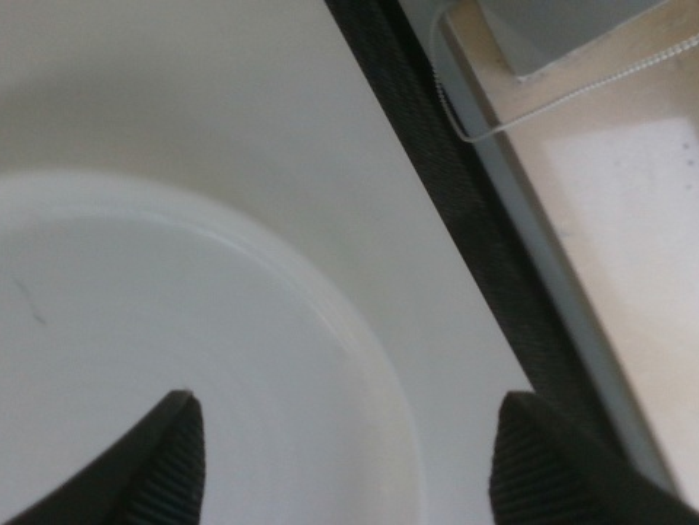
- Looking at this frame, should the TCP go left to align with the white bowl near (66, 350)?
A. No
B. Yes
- B. Yes
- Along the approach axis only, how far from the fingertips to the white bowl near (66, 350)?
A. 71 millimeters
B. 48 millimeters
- A. 71 millimeters
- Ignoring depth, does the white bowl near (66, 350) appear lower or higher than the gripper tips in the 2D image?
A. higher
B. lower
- A. higher
